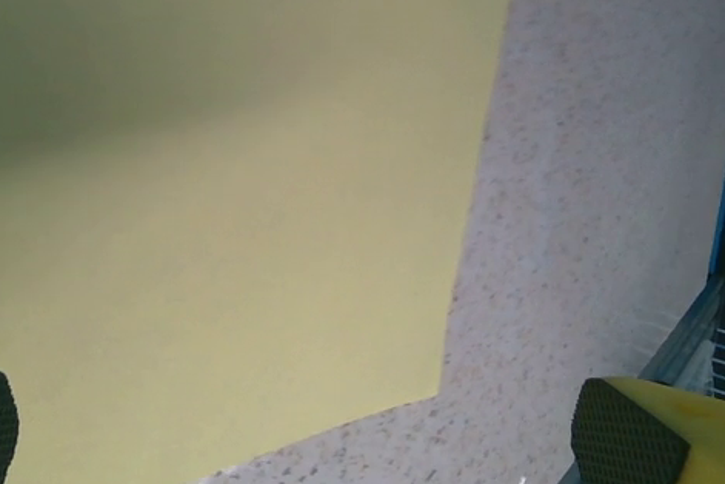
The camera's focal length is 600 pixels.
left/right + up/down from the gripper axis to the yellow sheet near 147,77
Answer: 0.028 m left, then 0.038 m up
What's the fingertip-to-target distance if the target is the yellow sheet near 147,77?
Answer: approx. 0.064 m
